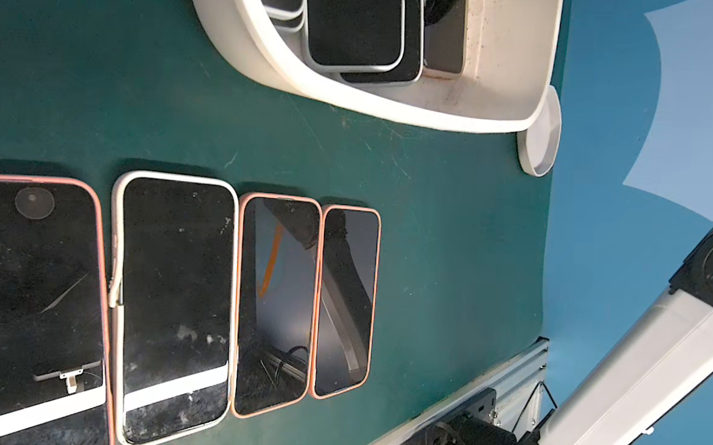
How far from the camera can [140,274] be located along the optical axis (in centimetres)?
21.5

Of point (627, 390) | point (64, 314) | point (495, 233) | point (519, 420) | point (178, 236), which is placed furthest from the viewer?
point (519, 420)

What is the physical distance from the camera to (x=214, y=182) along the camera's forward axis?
0.806 ft

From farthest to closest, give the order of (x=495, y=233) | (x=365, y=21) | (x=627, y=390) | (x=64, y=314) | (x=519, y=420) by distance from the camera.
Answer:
(x=519, y=420) → (x=495, y=233) → (x=627, y=390) → (x=365, y=21) → (x=64, y=314)

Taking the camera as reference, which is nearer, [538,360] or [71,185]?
[71,185]

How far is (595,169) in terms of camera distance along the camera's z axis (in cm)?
67.8

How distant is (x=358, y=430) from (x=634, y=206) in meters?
0.514

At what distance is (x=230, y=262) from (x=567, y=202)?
23.59 inches

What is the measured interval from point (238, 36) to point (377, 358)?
29.7cm

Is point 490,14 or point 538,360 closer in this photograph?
point 490,14

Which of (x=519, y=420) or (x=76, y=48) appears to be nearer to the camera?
(x=76, y=48)

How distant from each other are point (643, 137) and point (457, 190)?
0.334m

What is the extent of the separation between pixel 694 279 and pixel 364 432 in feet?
0.941

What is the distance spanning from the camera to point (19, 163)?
0.174 metres

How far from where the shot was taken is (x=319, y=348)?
0.331 m

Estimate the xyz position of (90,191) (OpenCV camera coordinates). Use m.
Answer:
(-0.134, -0.015, 0.190)

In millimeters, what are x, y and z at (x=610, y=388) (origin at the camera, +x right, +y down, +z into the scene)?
(214, 136, 380)

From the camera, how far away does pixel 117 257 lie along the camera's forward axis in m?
0.203

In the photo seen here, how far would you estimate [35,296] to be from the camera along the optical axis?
17.6 cm

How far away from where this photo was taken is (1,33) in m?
0.168

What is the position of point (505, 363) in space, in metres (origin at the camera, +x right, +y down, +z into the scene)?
(0.214, 0.198, 0.634)

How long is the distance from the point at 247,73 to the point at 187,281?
0.409 ft

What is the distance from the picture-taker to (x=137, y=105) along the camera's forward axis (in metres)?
0.214
